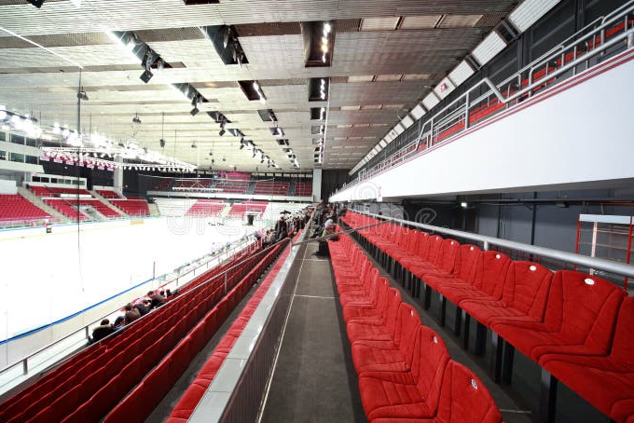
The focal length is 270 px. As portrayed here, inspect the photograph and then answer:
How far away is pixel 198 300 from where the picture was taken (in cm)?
416

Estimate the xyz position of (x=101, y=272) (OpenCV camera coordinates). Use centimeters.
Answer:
(-617, 173, 738)

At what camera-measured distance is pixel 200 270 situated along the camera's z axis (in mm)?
8125

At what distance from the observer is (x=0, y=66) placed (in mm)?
5359

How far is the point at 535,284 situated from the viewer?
1.85 metres

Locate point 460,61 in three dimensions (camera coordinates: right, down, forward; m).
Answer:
(2.83, -3.00, 5.34)

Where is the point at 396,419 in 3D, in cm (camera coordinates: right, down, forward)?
(35, 94, 122)

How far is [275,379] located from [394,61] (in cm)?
560

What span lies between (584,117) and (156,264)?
10035 mm

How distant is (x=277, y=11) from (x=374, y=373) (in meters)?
4.31

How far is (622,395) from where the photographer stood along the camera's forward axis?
3.51 ft

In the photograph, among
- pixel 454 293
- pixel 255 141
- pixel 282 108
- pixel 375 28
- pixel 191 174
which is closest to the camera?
pixel 454 293

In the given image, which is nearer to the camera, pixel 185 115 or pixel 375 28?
pixel 375 28

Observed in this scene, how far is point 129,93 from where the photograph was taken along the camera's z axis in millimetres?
6724

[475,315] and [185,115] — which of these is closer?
[475,315]

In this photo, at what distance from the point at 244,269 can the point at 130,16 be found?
16.0ft

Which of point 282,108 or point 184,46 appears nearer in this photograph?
point 184,46

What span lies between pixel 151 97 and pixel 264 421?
8.08 metres

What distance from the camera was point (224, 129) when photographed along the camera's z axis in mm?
9243

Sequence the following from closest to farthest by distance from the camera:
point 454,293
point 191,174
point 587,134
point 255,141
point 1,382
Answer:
point 587,134, point 454,293, point 1,382, point 255,141, point 191,174

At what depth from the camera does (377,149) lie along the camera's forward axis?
13.9 meters

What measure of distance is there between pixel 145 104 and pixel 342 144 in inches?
331

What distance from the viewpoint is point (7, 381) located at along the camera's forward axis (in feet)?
9.64
